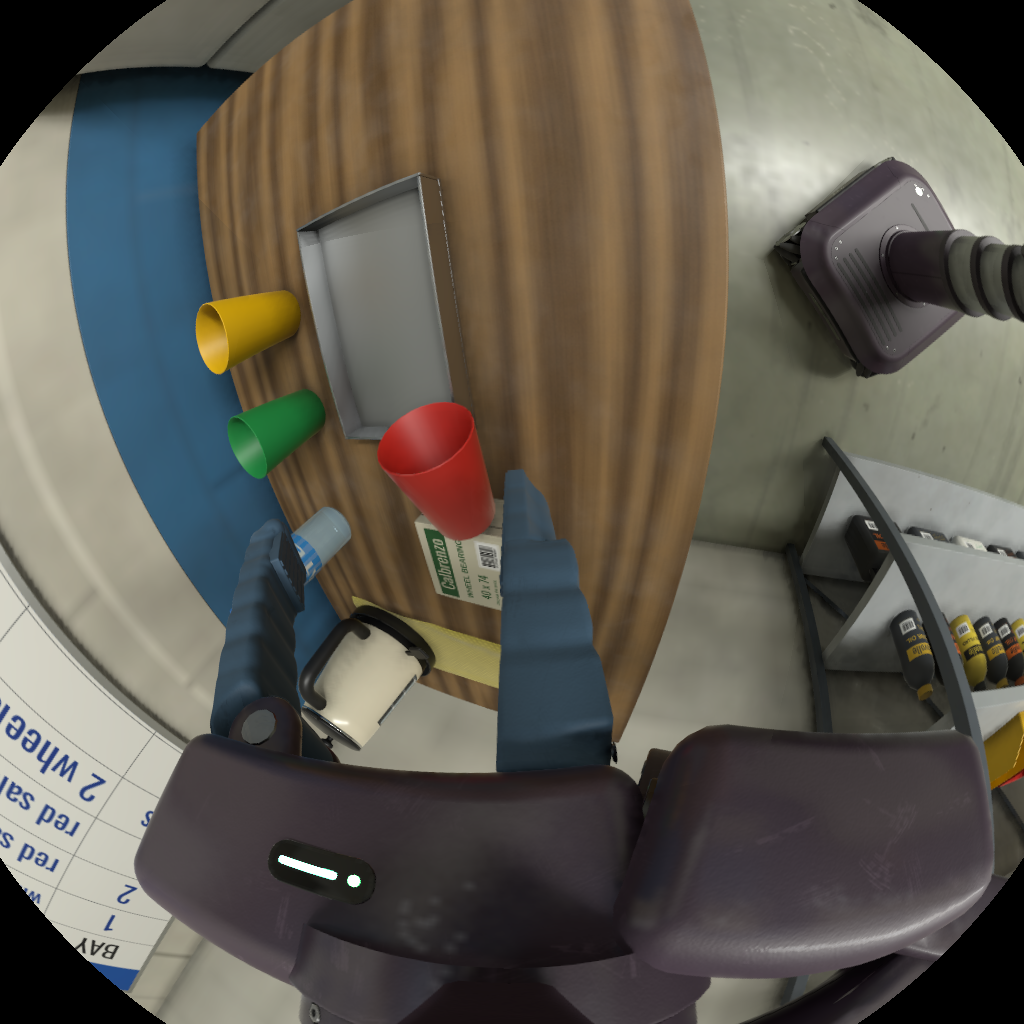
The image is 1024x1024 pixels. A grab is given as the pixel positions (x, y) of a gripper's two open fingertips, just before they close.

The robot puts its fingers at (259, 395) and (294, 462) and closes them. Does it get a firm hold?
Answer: Yes

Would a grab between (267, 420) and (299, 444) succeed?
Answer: No

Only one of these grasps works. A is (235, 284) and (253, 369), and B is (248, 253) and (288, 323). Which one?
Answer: A

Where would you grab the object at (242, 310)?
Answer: [[240, 284], [252, 369]]

